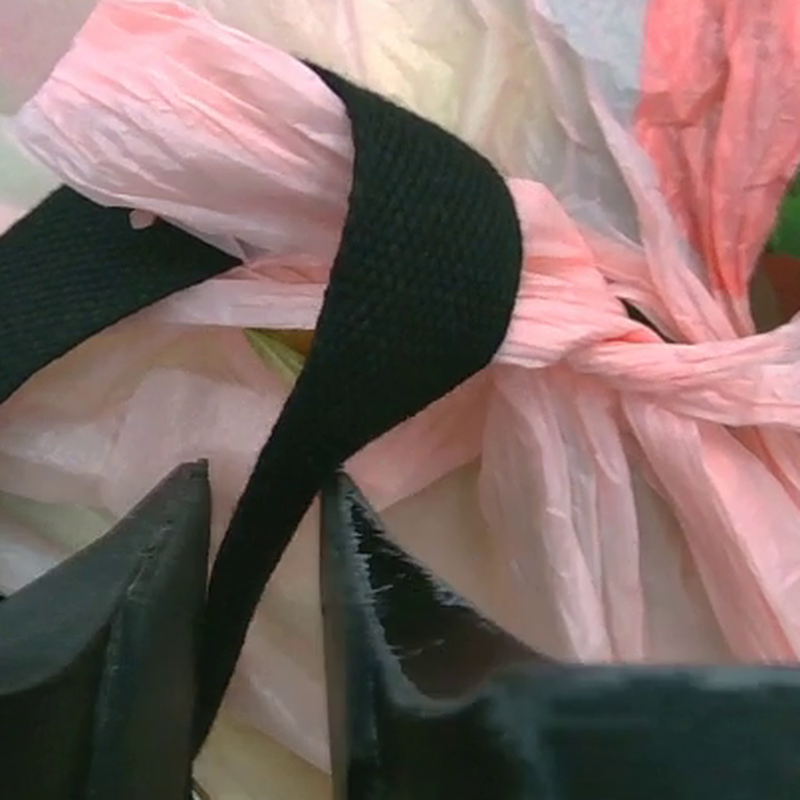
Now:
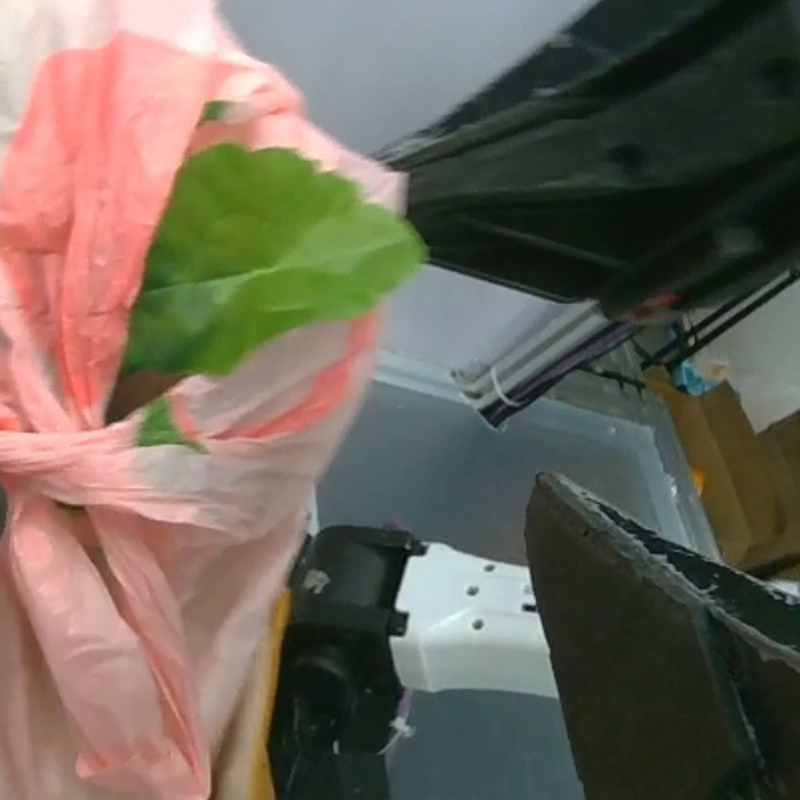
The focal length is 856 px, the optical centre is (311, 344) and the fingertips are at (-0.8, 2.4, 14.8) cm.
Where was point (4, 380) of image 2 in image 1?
[635, 277]
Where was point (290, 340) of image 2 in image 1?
out of view
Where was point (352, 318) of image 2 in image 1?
out of view
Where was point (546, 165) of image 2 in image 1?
out of view
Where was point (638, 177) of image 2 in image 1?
out of view
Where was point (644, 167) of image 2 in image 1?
out of view
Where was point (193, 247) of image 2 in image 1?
out of view
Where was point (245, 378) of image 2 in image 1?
out of view
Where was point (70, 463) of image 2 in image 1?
[732, 375]
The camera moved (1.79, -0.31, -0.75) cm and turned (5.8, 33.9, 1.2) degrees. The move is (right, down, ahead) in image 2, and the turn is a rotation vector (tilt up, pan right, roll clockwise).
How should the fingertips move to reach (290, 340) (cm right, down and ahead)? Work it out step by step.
Match in image 1: out of view, so can't triangulate
Estimated depth: about 17.6 cm
Right of the camera = (x - centre x) * depth / focal length = (290 - 311) * 17.6 / 856 = -0.4 cm
Down from the camera = (y - centre y) * depth / focal length = (340 - 344) * 17.6 / 856 = -0.1 cm
Offset = (right, down, depth) - fingertips = (-0.4, -0.1, 17.6) - (-0.8, 2.4, 14.8) = (0.4, -2.5, 2.8) cm
Between the fingers? no
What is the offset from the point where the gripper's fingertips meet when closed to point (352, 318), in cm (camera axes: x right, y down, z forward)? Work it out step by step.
Match in image 1: out of view, so can't triangulate
Estimated depth: about 17.7 cm
Right of the camera = (x - centre x) * depth / focal length = (352 - 311) * 17.7 / 856 = 0.8 cm
Down from the camera = (y - centre y) * depth / focal length = (318 - 344) * 17.7 / 856 = -0.5 cm
Offset = (right, down, depth) - fingertips = (0.8, -0.5, 17.7) - (-0.8, 2.4, 14.8) = (1.6, -2.9, 2.9) cm
Between the fingers? no
